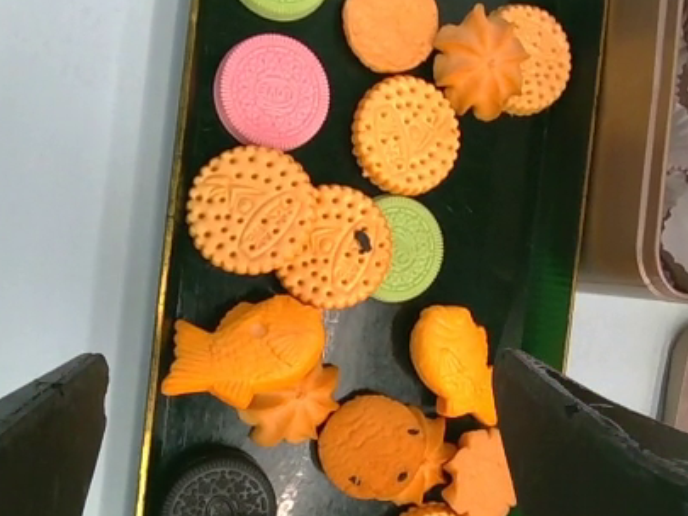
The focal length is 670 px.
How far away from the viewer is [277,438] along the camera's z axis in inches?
10.11

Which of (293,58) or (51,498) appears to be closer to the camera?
(51,498)

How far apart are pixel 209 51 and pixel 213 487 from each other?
0.541 feet

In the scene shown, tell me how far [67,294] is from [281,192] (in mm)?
87

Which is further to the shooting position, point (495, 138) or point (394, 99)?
point (495, 138)

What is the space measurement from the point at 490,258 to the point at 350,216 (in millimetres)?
82

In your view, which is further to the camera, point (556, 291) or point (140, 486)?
point (556, 291)

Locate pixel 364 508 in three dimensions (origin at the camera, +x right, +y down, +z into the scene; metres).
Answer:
(0.009, 0.108, 0.283)

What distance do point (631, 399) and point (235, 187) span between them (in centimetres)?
23.8

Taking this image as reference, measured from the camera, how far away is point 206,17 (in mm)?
252

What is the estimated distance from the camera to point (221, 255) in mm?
241

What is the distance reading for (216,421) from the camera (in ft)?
0.842

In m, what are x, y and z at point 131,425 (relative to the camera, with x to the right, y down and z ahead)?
(-0.081, 0.064, 0.246)

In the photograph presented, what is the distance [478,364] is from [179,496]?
135 millimetres

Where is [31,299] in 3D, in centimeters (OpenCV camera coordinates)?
(-11.2, 1.5, 23.1)

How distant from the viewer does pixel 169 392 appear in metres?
0.232

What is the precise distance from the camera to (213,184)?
24.3cm

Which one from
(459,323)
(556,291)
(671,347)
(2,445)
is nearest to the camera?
(2,445)

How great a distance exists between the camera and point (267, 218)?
9.58 inches

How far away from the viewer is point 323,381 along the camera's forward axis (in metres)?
0.264

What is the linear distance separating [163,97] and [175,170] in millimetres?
37

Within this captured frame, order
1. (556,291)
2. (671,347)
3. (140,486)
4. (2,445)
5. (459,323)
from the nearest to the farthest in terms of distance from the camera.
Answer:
(2,445)
(140,486)
(459,323)
(556,291)
(671,347)

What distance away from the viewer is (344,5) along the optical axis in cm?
26.9
